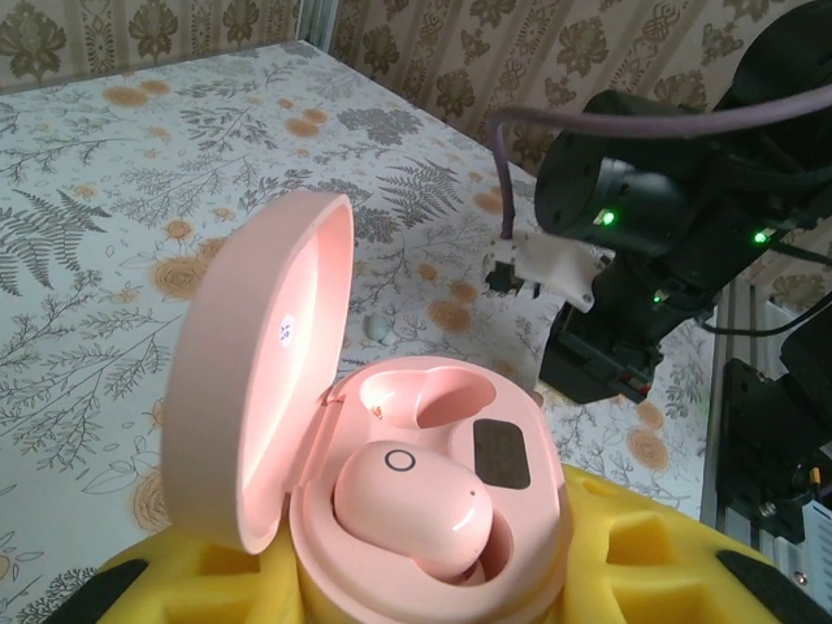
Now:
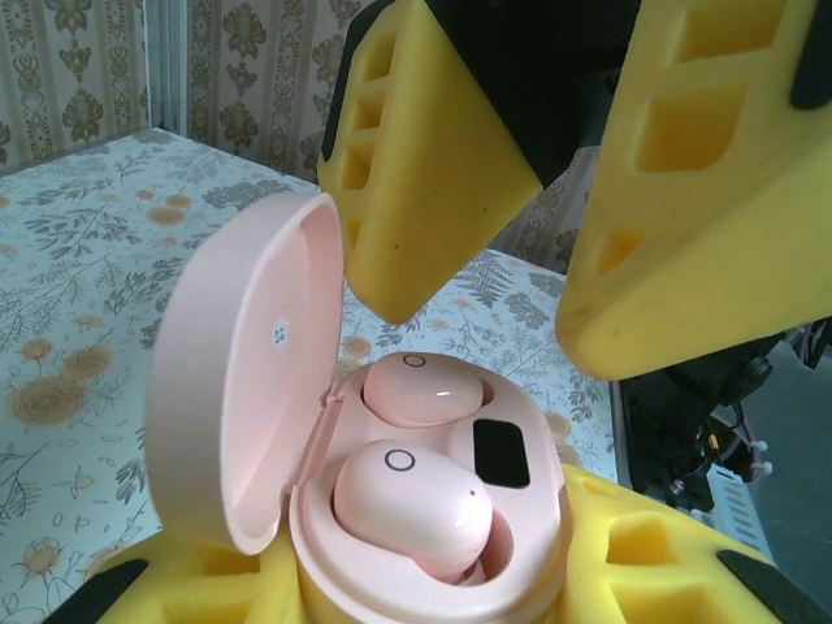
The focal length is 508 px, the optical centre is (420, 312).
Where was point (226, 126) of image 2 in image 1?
[368, 50]
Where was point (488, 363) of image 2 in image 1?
hidden
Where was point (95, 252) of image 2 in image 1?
[236, 151]
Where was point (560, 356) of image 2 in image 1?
[666, 348]
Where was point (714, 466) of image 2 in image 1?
[813, 501]
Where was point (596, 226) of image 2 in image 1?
moved
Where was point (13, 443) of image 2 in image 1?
[152, 309]
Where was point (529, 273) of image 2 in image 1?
hidden
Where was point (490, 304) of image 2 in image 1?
hidden
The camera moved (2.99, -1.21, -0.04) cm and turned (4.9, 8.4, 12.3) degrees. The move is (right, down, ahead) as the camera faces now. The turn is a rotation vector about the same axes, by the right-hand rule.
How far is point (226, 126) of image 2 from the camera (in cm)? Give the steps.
Same point in image 1: (368, 50)
Lens distortion: small
Corrected for the turn = (368, 50) rotated by (-4.9, -8.4, -12.3) degrees = (245, 120)
Parallax in x = 245 - 226 = 19 px
Pixels from centre = 245 - 420 = -175 px
Depth = (focal length * move right - pixels from centre * move ahead) / parallax = (508 * 2.99 - (-175) * (-0.04)) / 19 = (1518.92 - 7) / 19 = 1511.92 / 19 = 79.6 cm
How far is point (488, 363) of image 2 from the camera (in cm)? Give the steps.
Same point in image 1: hidden, so can't triangulate
Depth ~ 51.9 cm
